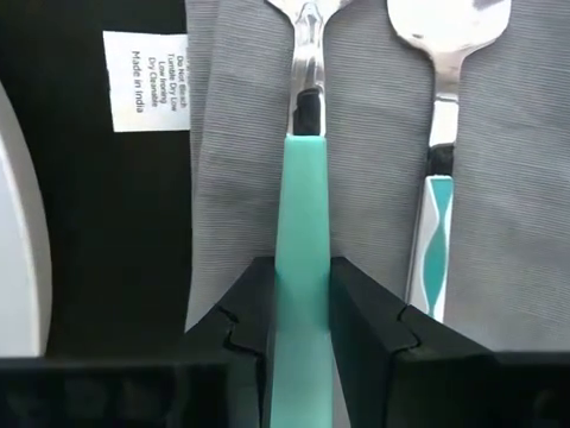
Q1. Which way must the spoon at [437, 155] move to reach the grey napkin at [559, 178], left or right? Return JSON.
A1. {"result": "right"}

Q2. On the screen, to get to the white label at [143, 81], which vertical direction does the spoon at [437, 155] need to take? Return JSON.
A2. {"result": "up"}

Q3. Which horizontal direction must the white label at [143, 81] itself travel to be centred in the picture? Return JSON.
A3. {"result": "right"}

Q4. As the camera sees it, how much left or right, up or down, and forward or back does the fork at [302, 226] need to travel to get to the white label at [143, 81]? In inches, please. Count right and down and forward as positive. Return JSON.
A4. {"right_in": -1.7, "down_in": -1.5, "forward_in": 0.3}

